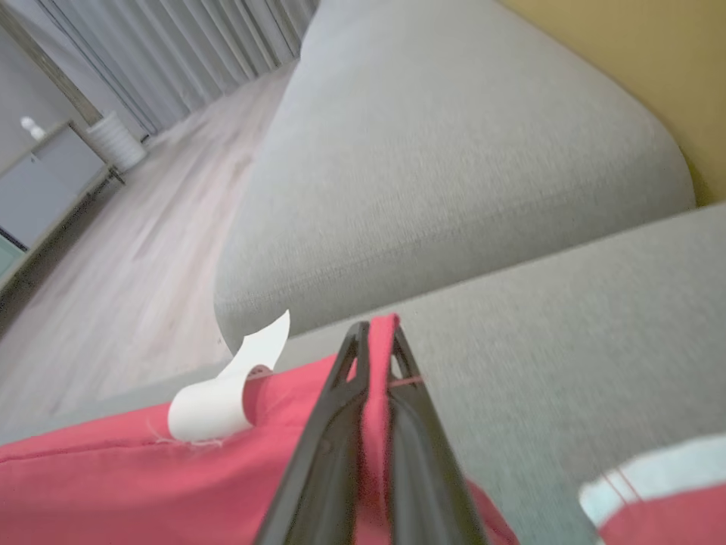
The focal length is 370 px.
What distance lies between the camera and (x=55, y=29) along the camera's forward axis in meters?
2.98

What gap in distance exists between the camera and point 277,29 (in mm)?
3018

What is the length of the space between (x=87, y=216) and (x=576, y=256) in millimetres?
3086

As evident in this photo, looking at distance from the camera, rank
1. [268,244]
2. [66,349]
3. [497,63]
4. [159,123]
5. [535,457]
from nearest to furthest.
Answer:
1. [535,457]
2. [268,244]
3. [497,63]
4. [66,349]
5. [159,123]

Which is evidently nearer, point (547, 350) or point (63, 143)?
point (547, 350)

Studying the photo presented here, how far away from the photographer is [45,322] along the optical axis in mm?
1604

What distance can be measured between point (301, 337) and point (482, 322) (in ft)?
0.53

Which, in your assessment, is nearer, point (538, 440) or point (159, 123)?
point (538, 440)

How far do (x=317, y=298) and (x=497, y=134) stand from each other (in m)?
0.26

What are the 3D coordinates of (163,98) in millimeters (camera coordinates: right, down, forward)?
(-1733, -1507, 3357)

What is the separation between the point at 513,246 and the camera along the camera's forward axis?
35.9 cm

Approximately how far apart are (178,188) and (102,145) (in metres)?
1.19

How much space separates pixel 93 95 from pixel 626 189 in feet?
12.63

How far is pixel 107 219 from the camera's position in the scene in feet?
7.46

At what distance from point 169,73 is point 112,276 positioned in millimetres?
2390

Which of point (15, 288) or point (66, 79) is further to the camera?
point (66, 79)

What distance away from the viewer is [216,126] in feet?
8.67

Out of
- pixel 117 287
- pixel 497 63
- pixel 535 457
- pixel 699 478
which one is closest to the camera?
pixel 699 478

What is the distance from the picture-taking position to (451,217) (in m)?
0.37

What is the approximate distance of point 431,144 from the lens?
0.44 m

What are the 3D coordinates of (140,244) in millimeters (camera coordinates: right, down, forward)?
(-1016, -124, 1722)

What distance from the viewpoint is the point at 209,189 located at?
181.8 centimetres

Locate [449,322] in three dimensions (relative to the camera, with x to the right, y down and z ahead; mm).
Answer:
(59, 35, 252)
